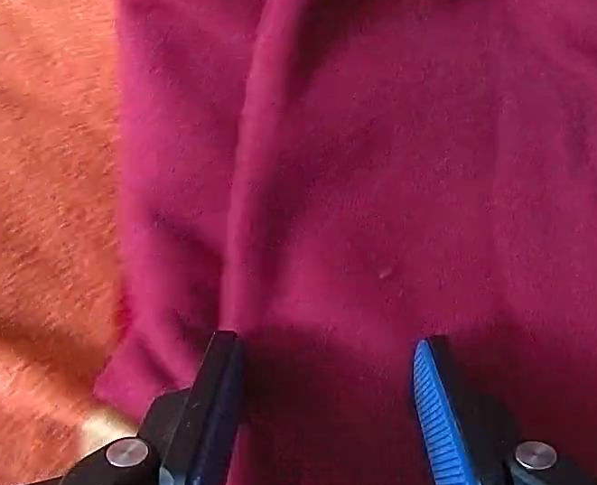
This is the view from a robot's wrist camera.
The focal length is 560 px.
The spot at pixel (241, 387) or the maroon garment at (471, 171): which one is farther away from the camera? Answer: the maroon garment at (471, 171)
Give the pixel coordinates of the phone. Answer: can't see any phone
